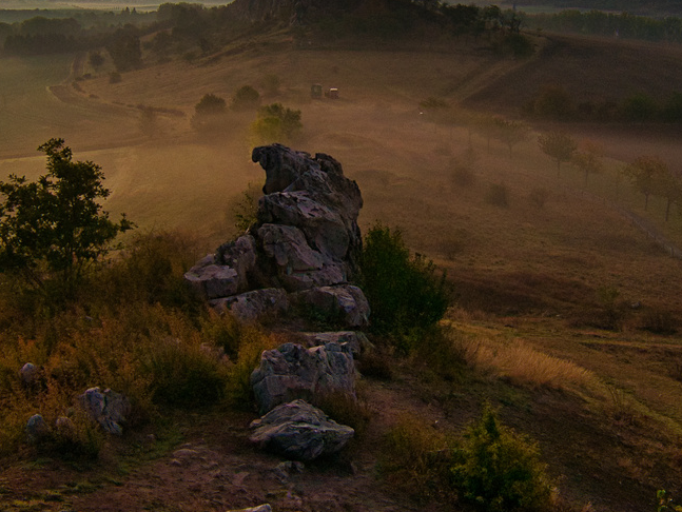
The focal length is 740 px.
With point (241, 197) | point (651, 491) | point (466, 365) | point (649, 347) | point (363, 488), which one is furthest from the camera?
point (241, 197)

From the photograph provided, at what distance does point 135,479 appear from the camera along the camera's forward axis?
462 inches

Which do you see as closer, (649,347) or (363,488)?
(363,488)

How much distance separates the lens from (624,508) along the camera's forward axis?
14276 mm

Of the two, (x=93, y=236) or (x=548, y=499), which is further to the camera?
(x=93, y=236)

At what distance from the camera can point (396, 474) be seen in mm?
12780

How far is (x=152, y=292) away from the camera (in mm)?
19550

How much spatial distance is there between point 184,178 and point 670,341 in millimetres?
42324

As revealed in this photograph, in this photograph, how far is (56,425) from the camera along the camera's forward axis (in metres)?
12.3

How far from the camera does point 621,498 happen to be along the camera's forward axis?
1466 cm

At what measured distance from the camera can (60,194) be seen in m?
21.3

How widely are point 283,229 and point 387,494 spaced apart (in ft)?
31.8

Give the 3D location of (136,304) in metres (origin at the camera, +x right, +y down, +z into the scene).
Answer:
(-4.78, 1.10, 18.03)

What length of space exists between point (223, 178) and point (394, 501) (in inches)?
1973

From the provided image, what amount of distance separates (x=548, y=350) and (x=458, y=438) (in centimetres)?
1419

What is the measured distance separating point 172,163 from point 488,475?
62005 millimetres

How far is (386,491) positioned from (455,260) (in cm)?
3105

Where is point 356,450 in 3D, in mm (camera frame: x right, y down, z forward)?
(310, 3385, 13472)

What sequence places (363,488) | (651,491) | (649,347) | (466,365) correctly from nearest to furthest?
1. (363,488)
2. (651,491)
3. (466,365)
4. (649,347)

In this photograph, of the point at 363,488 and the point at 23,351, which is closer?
the point at 363,488

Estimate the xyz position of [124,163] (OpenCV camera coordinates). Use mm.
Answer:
(-21062, -9228, 73850)

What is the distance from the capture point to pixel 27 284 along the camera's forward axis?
2144cm

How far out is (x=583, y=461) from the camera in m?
16.0
